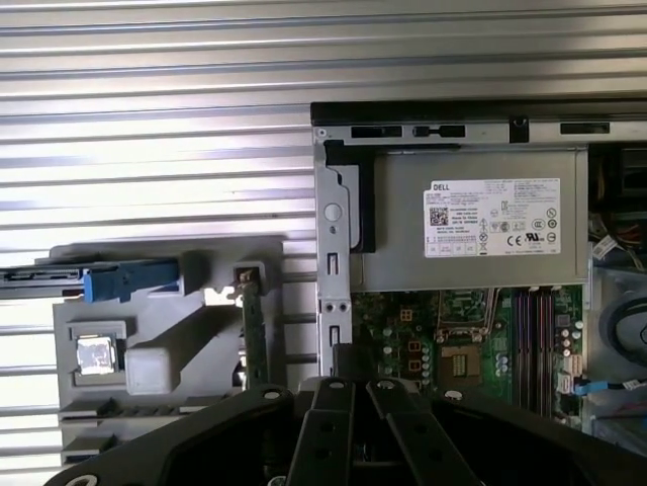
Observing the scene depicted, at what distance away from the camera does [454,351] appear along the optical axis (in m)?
0.371

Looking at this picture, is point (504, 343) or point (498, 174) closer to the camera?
point (498, 174)

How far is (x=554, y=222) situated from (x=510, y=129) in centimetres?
5.9

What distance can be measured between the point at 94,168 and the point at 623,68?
50.6cm

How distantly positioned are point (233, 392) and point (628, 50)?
19.27 inches

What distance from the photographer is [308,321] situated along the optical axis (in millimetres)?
382

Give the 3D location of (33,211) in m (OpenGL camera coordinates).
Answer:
(-0.276, 0.035, -0.376)

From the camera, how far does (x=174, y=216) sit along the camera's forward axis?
37.6 cm

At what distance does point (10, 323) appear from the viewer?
14.96 inches

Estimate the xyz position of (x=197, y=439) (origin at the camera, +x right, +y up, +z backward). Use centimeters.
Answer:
(-2.8, -4.3, -8.8)

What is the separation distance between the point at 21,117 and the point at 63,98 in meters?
0.043

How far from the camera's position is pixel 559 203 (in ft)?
0.734

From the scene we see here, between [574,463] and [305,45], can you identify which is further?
[305,45]

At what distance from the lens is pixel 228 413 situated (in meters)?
0.100

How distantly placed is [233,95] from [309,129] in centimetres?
7.8

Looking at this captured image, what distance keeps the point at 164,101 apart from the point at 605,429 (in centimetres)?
53.0

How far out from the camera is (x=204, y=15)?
367 millimetres

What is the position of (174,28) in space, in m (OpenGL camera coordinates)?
(-0.139, 0.203, -0.368)

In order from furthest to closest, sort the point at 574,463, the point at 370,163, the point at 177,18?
the point at 177,18 > the point at 370,163 > the point at 574,463

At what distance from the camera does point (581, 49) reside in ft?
1.215

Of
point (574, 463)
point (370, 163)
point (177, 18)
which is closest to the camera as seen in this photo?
point (574, 463)

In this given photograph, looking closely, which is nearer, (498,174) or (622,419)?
(498,174)

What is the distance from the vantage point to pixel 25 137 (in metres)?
0.372
